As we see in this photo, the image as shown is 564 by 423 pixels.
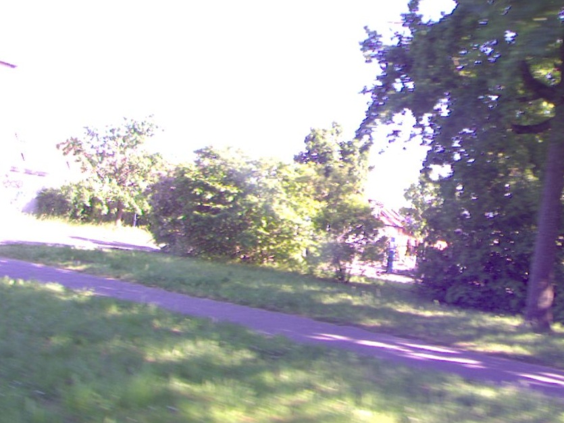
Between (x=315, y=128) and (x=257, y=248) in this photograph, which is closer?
(x=257, y=248)

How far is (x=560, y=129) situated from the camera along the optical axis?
10.8 metres

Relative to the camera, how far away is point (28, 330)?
24.7 ft

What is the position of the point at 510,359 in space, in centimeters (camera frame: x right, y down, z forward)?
(323, 203, 901)

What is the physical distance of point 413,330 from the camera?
1071 centimetres

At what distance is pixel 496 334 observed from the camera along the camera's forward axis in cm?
1054

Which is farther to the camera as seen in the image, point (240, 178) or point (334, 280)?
point (240, 178)

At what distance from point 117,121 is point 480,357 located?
1380 inches

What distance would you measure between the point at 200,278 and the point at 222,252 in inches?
245

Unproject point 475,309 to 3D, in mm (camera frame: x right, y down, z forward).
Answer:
(4734, 2302, 15764)

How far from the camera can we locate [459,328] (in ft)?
36.1

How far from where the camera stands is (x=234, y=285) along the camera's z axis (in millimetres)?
14284

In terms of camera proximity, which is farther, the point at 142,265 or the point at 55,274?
the point at 142,265

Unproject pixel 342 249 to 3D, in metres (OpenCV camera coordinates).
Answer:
(1.75, 1.05, 19.17)

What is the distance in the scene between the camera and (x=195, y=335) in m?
8.16

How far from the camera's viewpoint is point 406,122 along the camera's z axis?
588 inches

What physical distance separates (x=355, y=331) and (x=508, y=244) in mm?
6733

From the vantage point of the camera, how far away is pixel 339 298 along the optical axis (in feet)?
47.0

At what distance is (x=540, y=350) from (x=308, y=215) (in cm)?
1264

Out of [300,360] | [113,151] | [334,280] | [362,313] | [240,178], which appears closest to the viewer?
[300,360]

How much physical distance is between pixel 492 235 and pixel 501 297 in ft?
4.86

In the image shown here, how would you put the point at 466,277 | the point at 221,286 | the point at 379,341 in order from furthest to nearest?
the point at 466,277, the point at 221,286, the point at 379,341

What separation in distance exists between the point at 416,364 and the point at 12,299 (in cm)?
558
